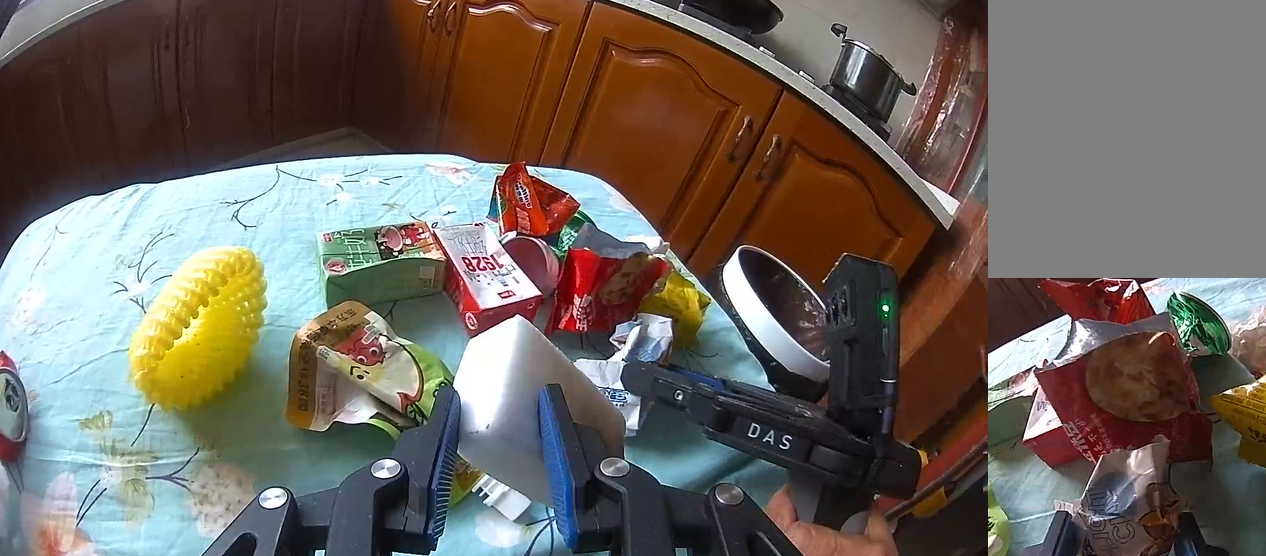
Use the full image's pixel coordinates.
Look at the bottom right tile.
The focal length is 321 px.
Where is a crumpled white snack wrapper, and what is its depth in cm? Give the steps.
Pixel: (1130, 522)
Endpoints: (1081, 540), (1177, 514)
Apparent size = √((1177 - 1081)² + (540 - 514)²) = 99 px
Physical size ≈ 3.4 cm
Depth = focal length · physical size / apparent size = 321 · 3.4 / 99 = 11.0 cm
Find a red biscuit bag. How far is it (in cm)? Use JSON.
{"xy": [1136, 403], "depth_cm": 13.0}
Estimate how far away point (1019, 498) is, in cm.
20.0
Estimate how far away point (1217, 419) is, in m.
0.160
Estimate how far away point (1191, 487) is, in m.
0.144
